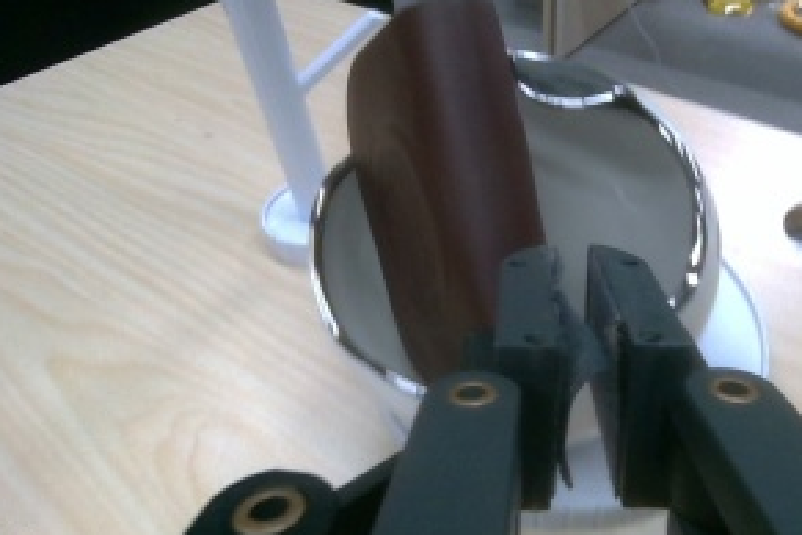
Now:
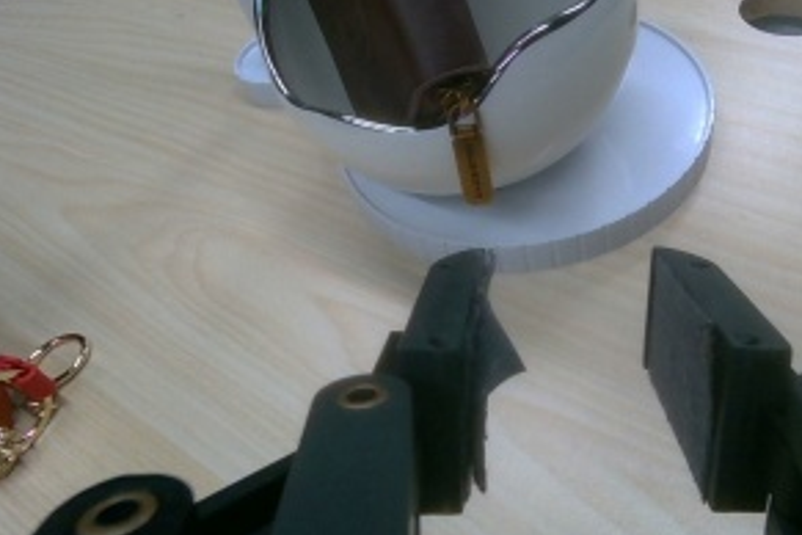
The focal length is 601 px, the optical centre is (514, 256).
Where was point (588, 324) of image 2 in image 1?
out of view
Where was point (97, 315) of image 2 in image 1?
[68, 515]
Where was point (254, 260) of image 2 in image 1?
[258, 465]
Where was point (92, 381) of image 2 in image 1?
out of view
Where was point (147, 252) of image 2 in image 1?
[137, 434]
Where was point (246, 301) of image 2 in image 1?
hidden
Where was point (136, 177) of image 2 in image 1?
[137, 331]
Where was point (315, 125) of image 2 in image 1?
[363, 374]
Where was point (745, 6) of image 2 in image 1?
[788, 218]
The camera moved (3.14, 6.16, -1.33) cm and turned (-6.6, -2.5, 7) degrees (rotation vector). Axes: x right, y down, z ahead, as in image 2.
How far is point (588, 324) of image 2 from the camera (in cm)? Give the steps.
Same point in image 1: out of view, so can't triangulate
Depth ≈ 21.2 cm
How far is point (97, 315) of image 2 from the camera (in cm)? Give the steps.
Same point in image 1: (68, 515)
Lens distortion: small
Without the rotation = (68, 515) rotated by (6.6, 2.5, -7) degrees = (154, 477)
Shift in y = 477 - 315 = 162 px
Pixels from centre = 477 - 256 = 221 px
Depth = (focal length * move down - pixels from centre * move ahead) / shift = (601 * 6.16 - 221 * (-1.33)) / 162 = (3702.16 - (-293.93)) / 162 = 3996.09 / 162 = 24.7 cm
